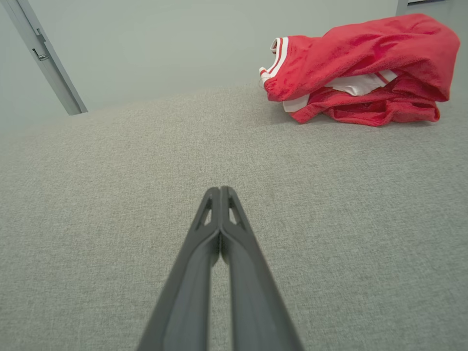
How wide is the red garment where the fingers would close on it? 0.110 m.
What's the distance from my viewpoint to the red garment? 0.224 m.
